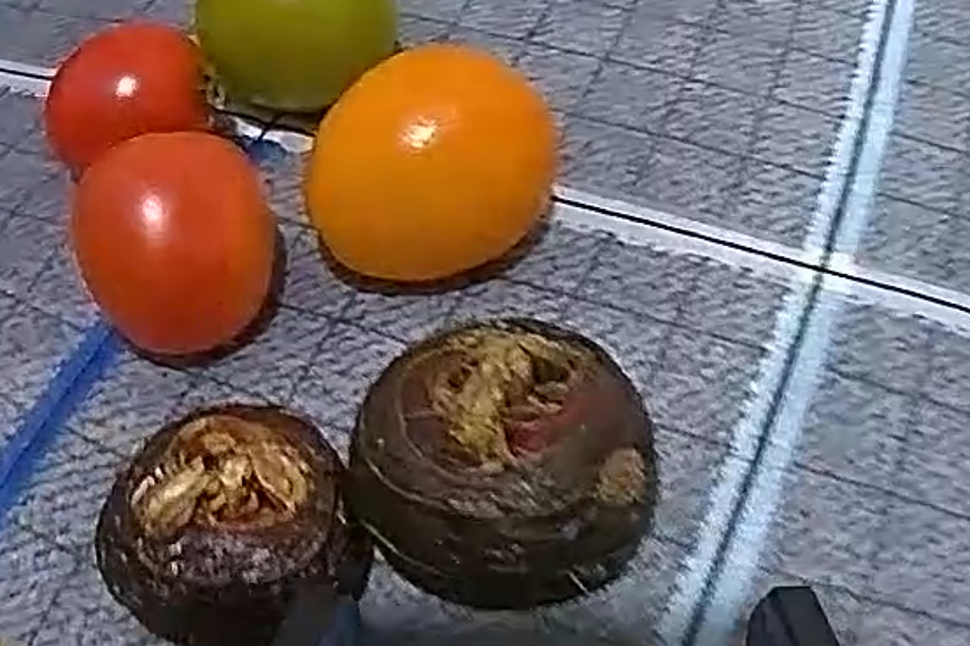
> Seen in the photo, is the orange fruit located at (435, 164) positioned left or right of the red tomato located at (172, 227)?
(1) left
(2) right
(2)
> Image-space vertical direction needed to move the green tomato located at (299, 20) onto the red tomato located at (172, 227): up or down?
(1) up
(2) down
(2)
> Determine if the dark brown fruit located at (504, 448) sits right or left of the red tomato located at (172, 227) in the picture.
(1) right
(2) left
(1)
> Which direction in the image, down or up, should the dark brown fruit located at (504, 448) be moved toward the green tomato located at (299, 20)?
(1) up
(2) down
(1)
> Taking the dark brown fruit located at (504, 448) as the fixed target, in which direction, right or left, must the green tomato located at (299, 20) travel within the frame?
(1) right
(2) left
(1)
> Is the orange fruit located at (435, 164) too wide to go between the gripper's fingers at their full opening of 20 millimetres?
(1) Yes
(2) No
(1)
